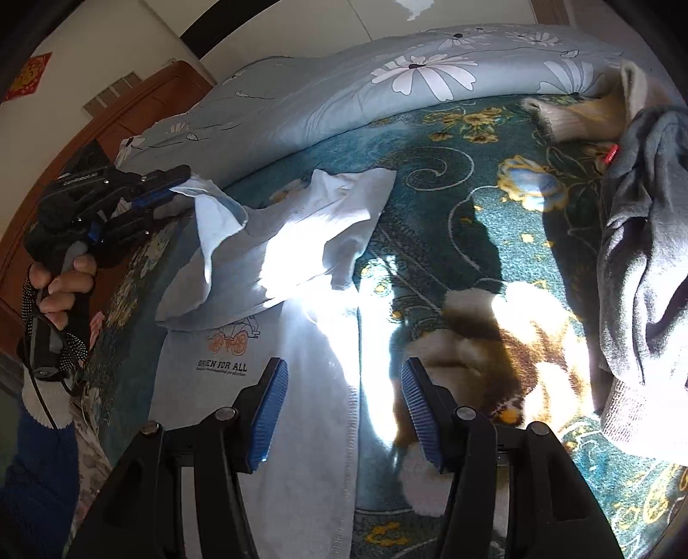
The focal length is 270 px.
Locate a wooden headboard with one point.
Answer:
[128, 112]

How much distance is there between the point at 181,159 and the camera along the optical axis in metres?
0.653

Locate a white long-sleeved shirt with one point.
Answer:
(257,369)

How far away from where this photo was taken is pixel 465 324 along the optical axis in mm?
162

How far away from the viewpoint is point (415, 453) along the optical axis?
0.136 m

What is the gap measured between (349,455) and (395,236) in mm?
183

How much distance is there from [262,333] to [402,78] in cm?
42.3

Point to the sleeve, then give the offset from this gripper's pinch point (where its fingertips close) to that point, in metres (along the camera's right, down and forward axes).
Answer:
(211, 240), offset (-0.116, -0.084, 0.077)

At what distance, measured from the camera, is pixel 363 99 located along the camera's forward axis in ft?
1.112

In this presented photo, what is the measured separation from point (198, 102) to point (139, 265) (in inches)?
30.79

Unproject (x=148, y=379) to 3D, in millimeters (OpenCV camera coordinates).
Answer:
(-319, 138, 329)

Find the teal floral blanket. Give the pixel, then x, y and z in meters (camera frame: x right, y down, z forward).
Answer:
(455, 206), at (0.103, -0.081, 0.215)

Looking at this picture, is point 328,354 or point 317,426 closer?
point 317,426

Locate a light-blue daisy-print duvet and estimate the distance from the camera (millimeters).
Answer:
[366,90], 336 millimeters

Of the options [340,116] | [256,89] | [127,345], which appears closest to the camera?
[340,116]

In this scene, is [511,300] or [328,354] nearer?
[511,300]

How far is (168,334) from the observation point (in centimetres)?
33.7

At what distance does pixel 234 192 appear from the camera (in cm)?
50.3

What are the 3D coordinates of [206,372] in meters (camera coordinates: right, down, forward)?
(-0.150, 0.084, 0.254)

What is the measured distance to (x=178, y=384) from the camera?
269 millimetres

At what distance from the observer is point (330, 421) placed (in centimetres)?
17.3

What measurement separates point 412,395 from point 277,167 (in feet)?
1.586
